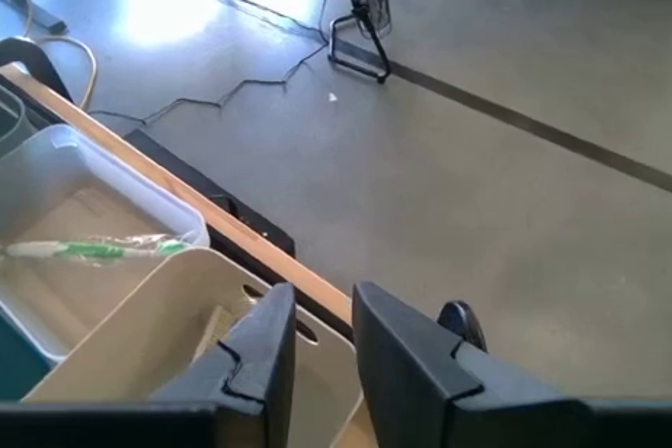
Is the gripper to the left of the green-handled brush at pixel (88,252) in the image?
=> no
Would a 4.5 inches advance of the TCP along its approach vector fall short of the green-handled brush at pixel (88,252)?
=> yes
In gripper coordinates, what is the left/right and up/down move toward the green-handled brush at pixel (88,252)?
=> left by 6.4 inches, down by 3.8 inches
